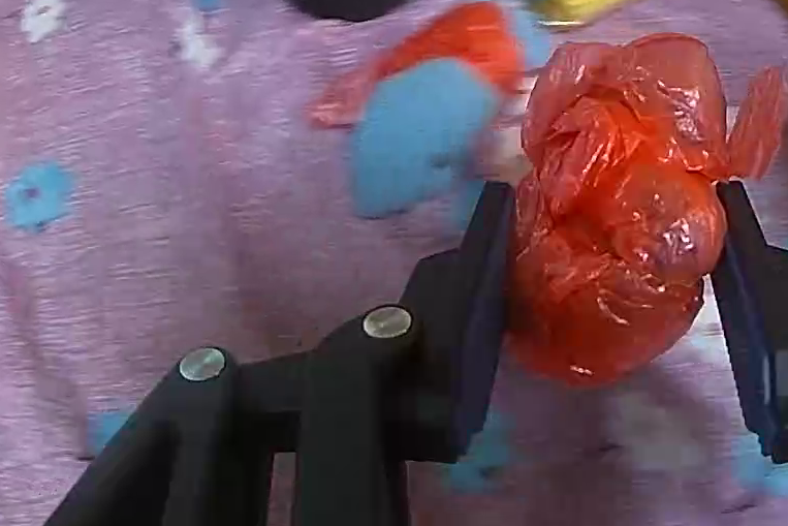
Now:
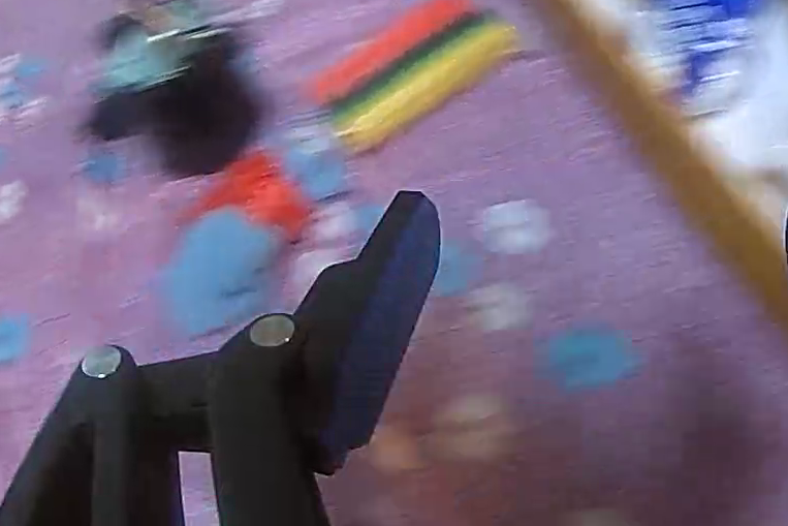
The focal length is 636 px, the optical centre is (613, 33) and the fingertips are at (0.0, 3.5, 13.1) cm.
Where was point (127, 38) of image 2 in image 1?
out of view
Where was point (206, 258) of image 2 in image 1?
[410, 116]
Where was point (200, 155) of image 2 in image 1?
out of view
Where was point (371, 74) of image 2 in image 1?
out of view
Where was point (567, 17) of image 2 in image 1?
out of view
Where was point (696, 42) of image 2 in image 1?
out of view
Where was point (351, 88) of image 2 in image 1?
out of view
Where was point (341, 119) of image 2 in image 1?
out of view
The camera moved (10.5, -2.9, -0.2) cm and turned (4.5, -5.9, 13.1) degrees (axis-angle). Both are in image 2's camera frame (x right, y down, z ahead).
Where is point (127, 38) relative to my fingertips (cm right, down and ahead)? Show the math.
Same point in image 1: out of view, so can't triangulate
Estimated depth ≈ 20.6 cm
Right of the camera ≈ -20.1 cm
Down from the camera ≈ 0.2 cm
Offset = (right, down, depth) − fingertips = (-20.1, 0.2, 20.6) − (0.0, 3.5, 13.1) = (-20.1, -3.3, 7.5) cm
Would the fingertips close on that exact spot? no
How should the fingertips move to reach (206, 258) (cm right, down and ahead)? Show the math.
Same point in image 1: (410, 116)
Lens distortion: too large to triangulate
Estimated depth ≈ 16.5 cm
Right of the camera ≈ -13.1 cm
Down from the camera ≈ 7.2 cm
Offset = (right, down, depth) − fingertips = (-13.1, 7.2, 16.5) − (0.0, 3.5, 13.1) = (-13.1, 3.7, 3.4) cm
Would the fingertips close on that exact spot? no
